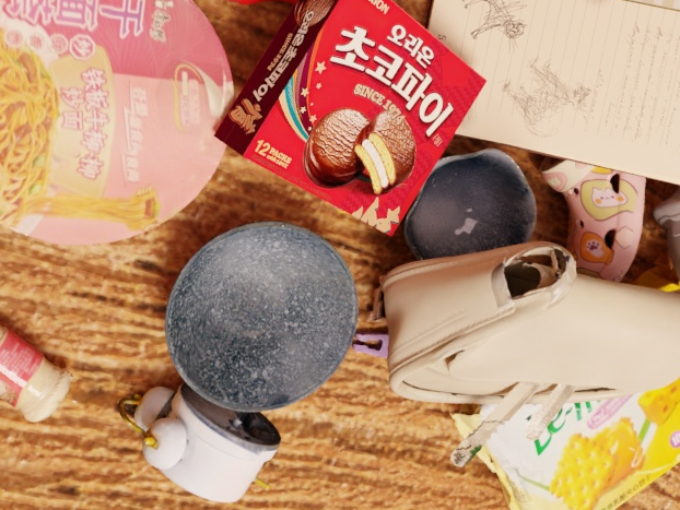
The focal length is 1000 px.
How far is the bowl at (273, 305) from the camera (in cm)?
72.0
